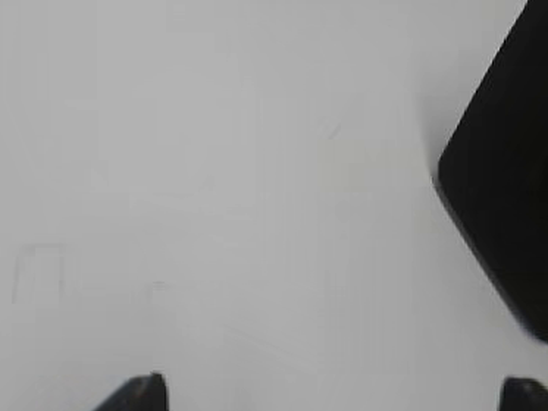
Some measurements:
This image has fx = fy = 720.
Question: Tell me if the point at 25,353 is farther away than the point at 265,88. Write 1 for yes and 0 for no.
Answer: 0

Question: Which has the larger depth value, the point at 212,247 or the point at 250,75?
Answer: point at 250,75

Question: What's the camera's distance to the point at 492,162 (m)? Number only.
Answer: 0.429

